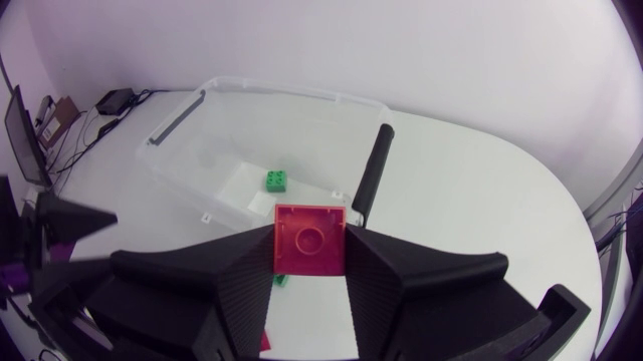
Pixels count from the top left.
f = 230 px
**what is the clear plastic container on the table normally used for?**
storing things

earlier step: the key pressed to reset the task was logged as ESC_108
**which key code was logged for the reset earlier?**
the logged key code was ESC_108.

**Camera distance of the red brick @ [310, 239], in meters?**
0.096

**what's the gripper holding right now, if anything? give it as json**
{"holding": "red block"}

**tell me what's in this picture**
a dark gripper holds a red block above a white table, with a clear plastic bin behind it that has a green block inside.

